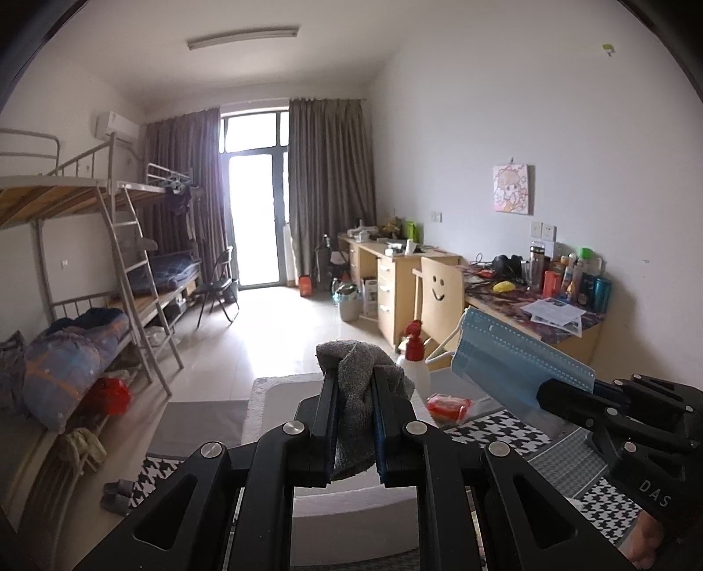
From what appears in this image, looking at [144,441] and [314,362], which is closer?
[144,441]

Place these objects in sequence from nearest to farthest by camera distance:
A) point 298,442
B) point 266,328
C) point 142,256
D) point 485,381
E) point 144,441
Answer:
point 298,442, point 485,381, point 144,441, point 142,256, point 266,328

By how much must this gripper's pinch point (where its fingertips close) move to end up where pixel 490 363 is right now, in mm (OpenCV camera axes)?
(81, -1, 13)

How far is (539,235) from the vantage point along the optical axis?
1169 mm

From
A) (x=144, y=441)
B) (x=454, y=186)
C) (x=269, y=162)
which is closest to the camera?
(x=144, y=441)

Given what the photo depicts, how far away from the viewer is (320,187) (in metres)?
3.353

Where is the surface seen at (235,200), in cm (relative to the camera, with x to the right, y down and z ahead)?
(-162.3, -145.7, 326.8)

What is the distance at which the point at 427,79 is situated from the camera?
174.3cm

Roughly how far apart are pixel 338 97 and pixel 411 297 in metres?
3.137

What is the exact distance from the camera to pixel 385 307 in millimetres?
2112

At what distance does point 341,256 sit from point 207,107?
9.482 ft

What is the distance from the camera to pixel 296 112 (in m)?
2.912

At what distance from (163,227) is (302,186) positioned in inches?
79.84

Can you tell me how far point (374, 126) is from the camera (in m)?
3.136

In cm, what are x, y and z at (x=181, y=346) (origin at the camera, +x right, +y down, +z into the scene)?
(-159.7, 37.7, 212.9)

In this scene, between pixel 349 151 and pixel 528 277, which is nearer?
pixel 528 277

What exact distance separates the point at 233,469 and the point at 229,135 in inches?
162.48

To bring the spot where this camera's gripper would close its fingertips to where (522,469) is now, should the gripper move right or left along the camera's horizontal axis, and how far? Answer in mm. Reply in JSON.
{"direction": "right", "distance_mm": 47}

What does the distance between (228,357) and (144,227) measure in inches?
100.76

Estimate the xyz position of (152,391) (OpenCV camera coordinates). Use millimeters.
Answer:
(-1435, 605, 1465)

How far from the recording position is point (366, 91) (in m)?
3.023

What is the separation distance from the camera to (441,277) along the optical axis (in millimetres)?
1180

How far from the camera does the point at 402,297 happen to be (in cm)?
189.2

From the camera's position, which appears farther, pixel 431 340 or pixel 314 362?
pixel 314 362

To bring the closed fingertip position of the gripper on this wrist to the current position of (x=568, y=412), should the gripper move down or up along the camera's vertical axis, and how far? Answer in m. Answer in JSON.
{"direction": "down", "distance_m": 0.021}

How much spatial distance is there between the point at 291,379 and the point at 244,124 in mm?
4007

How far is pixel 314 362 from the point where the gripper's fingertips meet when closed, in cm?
191.9
